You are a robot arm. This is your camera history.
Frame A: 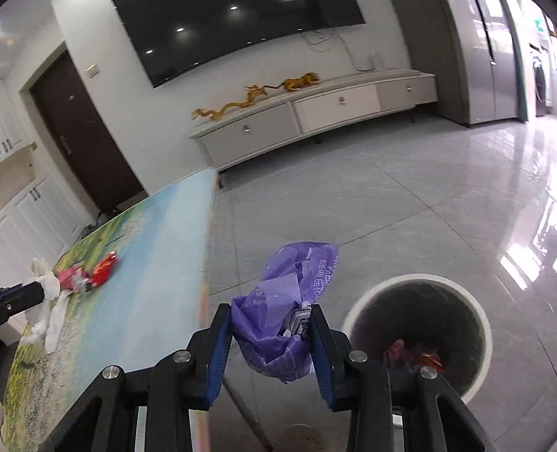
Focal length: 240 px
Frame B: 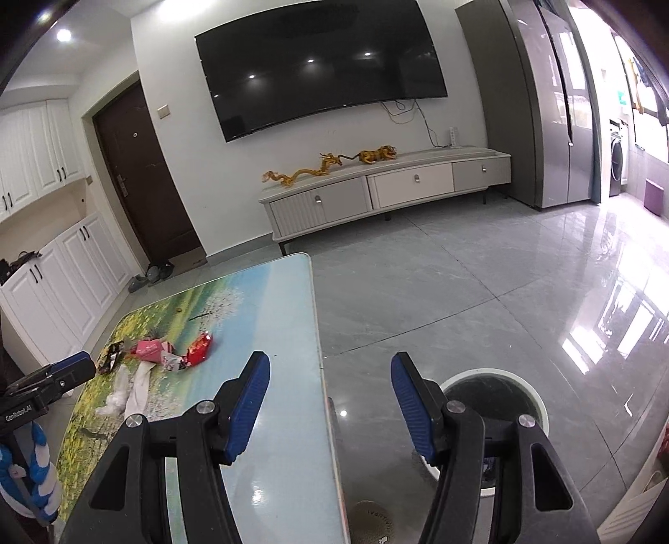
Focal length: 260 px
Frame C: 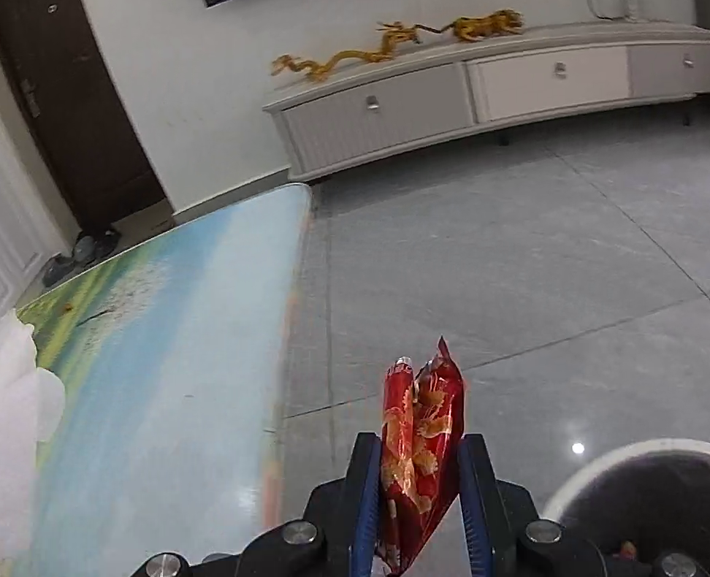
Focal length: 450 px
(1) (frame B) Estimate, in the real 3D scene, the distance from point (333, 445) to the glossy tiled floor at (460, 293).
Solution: 937 millimetres.
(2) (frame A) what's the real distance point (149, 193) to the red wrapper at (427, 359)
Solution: 2007 millimetres.
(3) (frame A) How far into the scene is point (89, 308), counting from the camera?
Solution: 258 millimetres.
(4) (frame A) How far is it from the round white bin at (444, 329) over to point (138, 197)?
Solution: 2561 millimetres.
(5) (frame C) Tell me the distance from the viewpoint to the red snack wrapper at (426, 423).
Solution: 114 millimetres.
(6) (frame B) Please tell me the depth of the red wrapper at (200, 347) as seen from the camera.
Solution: 348 millimetres.
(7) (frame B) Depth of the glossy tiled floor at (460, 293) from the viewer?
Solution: 969 millimetres.
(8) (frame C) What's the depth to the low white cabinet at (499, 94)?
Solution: 1328 millimetres.
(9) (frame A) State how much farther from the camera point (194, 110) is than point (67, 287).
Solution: 1168 millimetres.
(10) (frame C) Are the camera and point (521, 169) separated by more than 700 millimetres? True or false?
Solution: True.
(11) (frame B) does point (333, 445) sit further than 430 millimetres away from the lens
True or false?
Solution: False.
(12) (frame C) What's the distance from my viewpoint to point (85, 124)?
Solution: 2101 millimetres.
